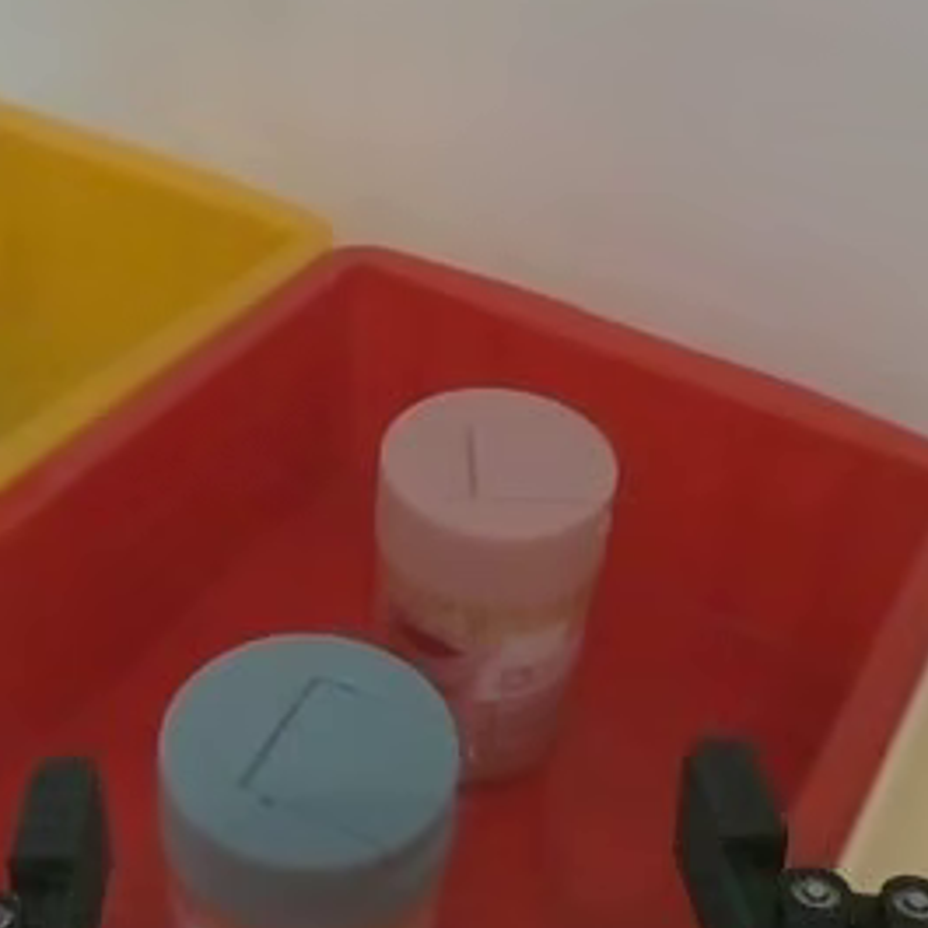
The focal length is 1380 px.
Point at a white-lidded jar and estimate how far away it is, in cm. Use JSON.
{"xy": [495, 565], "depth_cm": 27.4}
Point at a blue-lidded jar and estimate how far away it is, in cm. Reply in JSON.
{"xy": [309, 842], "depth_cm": 21.1}
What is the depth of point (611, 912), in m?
0.297
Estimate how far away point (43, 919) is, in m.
0.150
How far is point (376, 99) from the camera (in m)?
0.439
